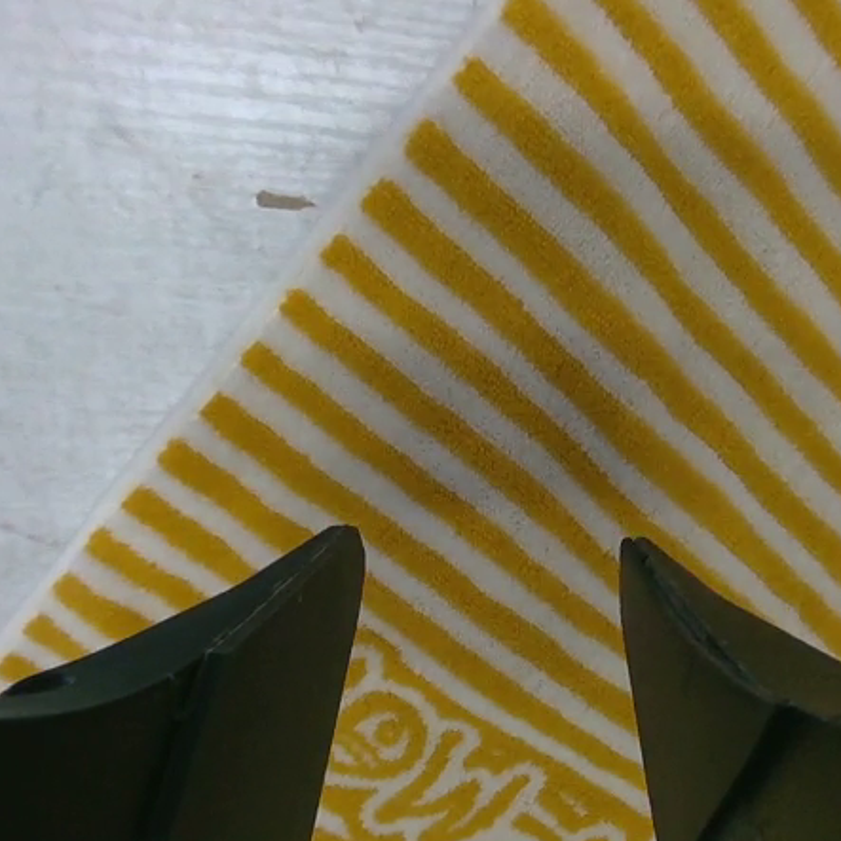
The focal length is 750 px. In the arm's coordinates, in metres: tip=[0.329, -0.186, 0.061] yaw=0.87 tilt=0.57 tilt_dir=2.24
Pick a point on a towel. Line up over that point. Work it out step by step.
Towel: at (741, 283)
Where the gripper would land: (473, 470)
Gap right in the picture ≈ 0.066 m
Gap up in the picture ≈ 0.047 m
Picture right, in the arm's axes = (cos(yaw), sin(yaw)) = (cos(0.87), sin(0.87)) = (0.645, 0.764)
Picture up, in the arm's axes = (-sin(yaw), cos(yaw)) = (-0.764, 0.645)
Move = gap right × picture right + gap up × picture up = 0.066 × (0.645, 0.764) + 0.047 × (-0.764, 0.645) = (0.007, 0.081) m
Goal = tip + move = (0.329, -0.186) + (0.007, 0.081) = (0.336, -0.105) m
Distance to move = √(0.007² + 0.081²) = 0.081 m
Lined up before moving (within 0.02 m)? 0.081 ≥ 0.02, so no
